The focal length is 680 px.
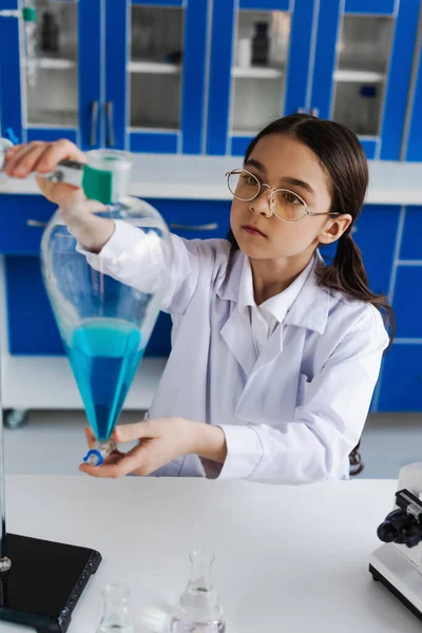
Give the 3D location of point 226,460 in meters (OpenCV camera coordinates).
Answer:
(0.02, 0.22, 1.04)

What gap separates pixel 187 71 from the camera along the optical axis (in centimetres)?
280

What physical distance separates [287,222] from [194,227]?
1366 mm

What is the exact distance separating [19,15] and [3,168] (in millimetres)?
468

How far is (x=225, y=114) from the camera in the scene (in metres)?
2.89

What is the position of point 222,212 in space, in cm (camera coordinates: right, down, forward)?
(4, -39, 258)

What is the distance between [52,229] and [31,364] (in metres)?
2.31

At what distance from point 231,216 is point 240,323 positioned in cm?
23

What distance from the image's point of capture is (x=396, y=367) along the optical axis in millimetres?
2850

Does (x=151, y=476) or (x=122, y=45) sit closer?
(x=151, y=476)

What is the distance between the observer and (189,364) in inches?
55.5

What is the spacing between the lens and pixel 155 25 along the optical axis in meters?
2.92

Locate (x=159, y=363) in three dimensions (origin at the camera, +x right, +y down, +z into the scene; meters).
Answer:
(-0.23, 0.21, 3.05)

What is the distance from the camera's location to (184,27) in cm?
273

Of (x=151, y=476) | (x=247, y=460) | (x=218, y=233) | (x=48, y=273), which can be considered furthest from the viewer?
(x=218, y=233)

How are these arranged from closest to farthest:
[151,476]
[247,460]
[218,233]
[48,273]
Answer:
1. [48,273]
2. [247,460]
3. [151,476]
4. [218,233]

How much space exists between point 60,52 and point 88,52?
8.3 inches

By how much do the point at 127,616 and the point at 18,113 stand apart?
239 centimetres

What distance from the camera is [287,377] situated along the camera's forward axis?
1.34 meters

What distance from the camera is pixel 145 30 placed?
2.92 metres

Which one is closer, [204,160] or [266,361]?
[266,361]

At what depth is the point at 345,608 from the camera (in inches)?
37.5

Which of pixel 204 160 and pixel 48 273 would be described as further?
pixel 204 160
